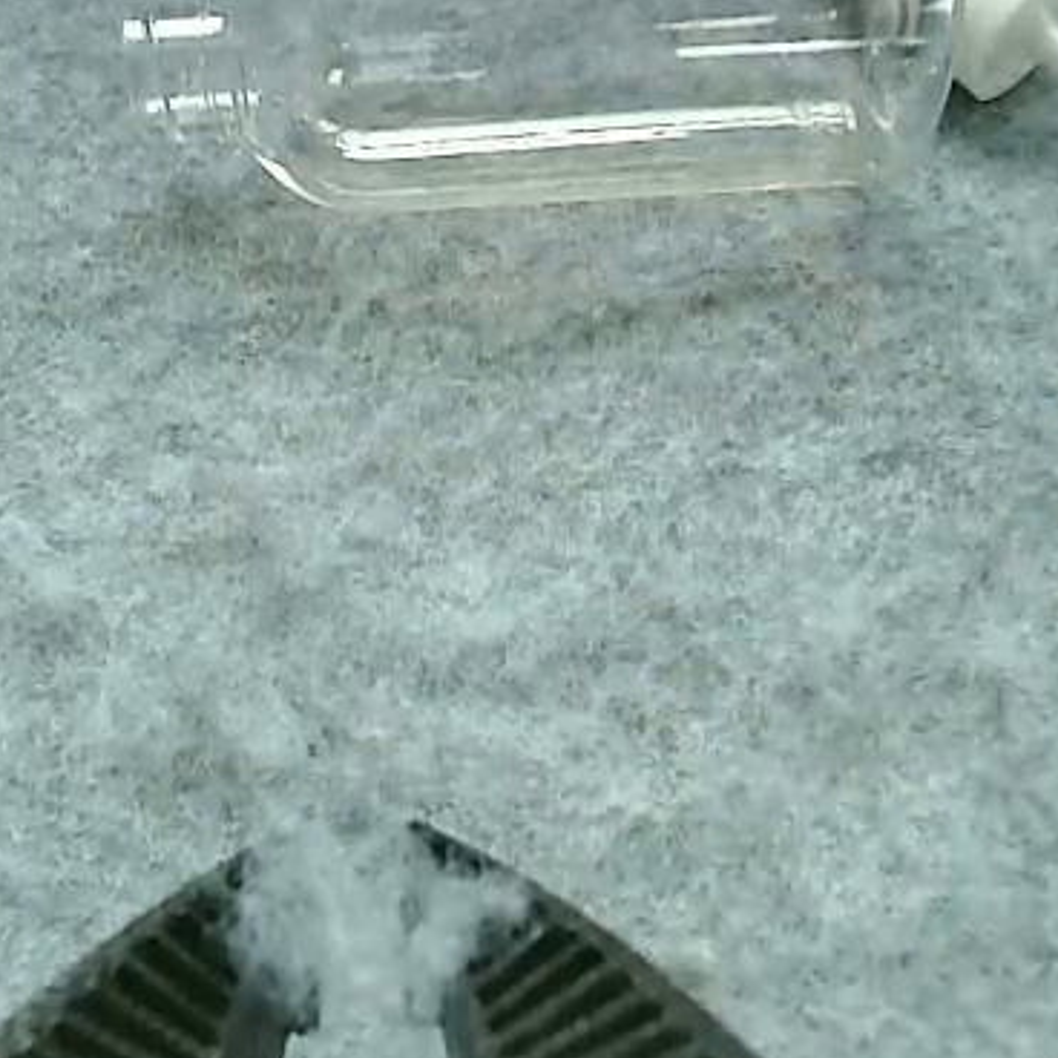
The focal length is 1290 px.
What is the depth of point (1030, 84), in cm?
20.6
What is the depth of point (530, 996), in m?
0.109
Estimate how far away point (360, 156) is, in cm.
20.4
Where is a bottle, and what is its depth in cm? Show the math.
Location: (383, 90)
Edge pixels: (136, 92), (947, 92)
Size in the image = 947 − 136 = 811 px
Physical size ≈ 12.9 cm
Depth = focal length × physical size / size in the image = 1290 × 12.9 / 811 = 20.5 cm
